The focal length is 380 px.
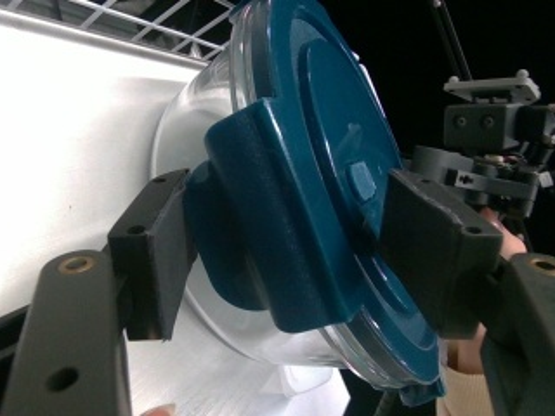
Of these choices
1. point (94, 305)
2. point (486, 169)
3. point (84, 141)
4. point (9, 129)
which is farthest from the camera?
point (486, 169)

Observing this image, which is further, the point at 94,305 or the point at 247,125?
the point at 247,125

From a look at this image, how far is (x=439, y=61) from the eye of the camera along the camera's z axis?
1.099 meters

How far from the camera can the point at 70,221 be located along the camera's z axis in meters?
0.110

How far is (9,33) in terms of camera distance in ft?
0.366

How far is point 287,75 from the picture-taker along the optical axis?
9.9cm

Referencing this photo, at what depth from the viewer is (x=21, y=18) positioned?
0.114 m

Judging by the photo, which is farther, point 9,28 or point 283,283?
point 9,28

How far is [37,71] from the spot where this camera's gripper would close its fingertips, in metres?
0.093

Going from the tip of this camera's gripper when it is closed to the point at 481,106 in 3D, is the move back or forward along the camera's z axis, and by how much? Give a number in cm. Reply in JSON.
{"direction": "forward", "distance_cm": 13.7}

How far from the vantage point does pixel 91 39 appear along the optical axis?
14.0cm

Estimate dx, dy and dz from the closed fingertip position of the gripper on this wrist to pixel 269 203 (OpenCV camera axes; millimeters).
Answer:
(-8, -3, -28)

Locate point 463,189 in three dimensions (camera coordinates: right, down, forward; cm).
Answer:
(9.2, -0.9, 18.8)

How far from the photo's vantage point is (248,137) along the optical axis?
0.083 metres

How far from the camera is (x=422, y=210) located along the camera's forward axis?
8.6 cm

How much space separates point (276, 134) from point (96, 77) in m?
0.091

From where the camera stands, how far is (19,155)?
10.3 centimetres

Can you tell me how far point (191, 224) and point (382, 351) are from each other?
0.062 metres

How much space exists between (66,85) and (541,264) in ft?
0.461

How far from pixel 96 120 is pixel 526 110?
0.822 ft

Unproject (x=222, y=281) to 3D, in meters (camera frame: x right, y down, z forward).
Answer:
(-0.015, 0.020, 0.100)

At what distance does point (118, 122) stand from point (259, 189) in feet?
0.271

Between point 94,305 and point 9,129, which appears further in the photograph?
point 9,129

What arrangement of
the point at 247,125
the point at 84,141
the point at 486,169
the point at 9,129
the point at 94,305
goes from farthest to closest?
the point at 486,169, the point at 84,141, the point at 9,129, the point at 247,125, the point at 94,305

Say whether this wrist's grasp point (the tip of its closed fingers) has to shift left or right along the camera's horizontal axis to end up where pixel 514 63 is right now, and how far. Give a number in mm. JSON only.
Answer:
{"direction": "right", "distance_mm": 638}

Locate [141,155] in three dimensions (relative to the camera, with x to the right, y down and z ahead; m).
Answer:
(-0.052, -0.020, 0.141)
